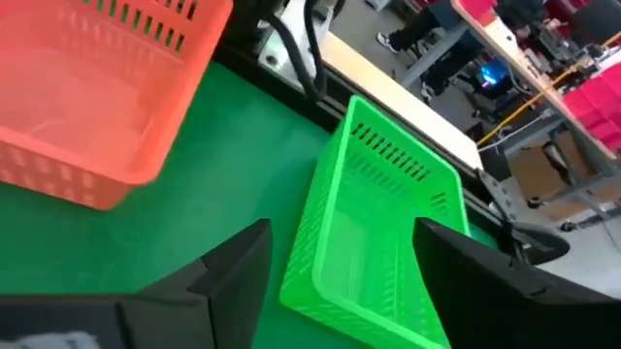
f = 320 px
* **the green basket at 384,183 ahead of fingertips along the approach axis:** 153 millimetres
* **the red basket at 104,58 distance along gripper axis:** 105 millimetres
* **in-plane offset from the gripper axis to the red basket at 104,58:** Left by 136 millimetres / up by 56 millimetres
* **left or right from the jaws to the green basket at 384,183:** Right
